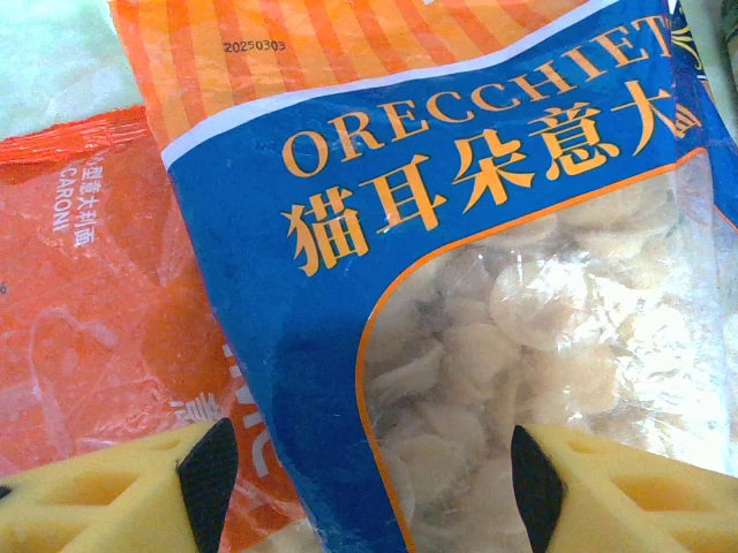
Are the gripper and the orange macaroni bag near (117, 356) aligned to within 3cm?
No.
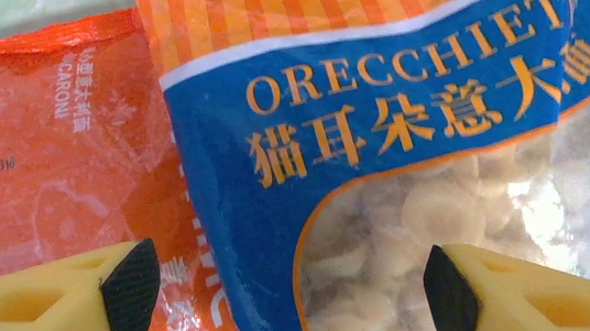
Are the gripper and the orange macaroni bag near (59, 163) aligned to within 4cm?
No.
